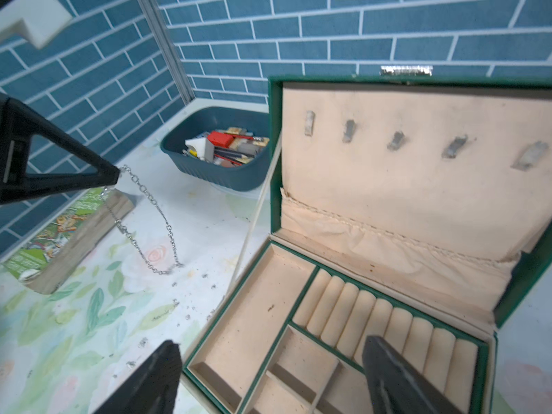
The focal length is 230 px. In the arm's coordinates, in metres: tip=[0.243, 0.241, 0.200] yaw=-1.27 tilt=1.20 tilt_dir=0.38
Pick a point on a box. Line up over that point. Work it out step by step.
Box: at (436, 217)
Going straight down, the gripper lands at: (300, 393)
Gap right in the picture ≈ 0.139 m
Gap up in the picture ≈ 0.113 m
Picture right, in the arm's axes = (cos(yaw), sin(yaw)) = (cos(-1.27), sin(-1.27)) = (0.296, -0.955)
Picture up, in the arm's axes = (-sin(yaw), cos(yaw)) = (0.955, 0.296)
Move = gap right · picture right + gap up · picture up = 0.139 · (0.296, -0.955) + 0.113 · (0.955, 0.296) = (0.149, -0.099) m
Goal = tip + move = (0.243, 0.241) + (0.149, -0.099) = (0.392, 0.142) m
Distance to move = √(0.149² + (-0.099)²) = 0.179 m
Lined up to begin with (within 0.02 m)? 0.179 ≥ 0.02, so no
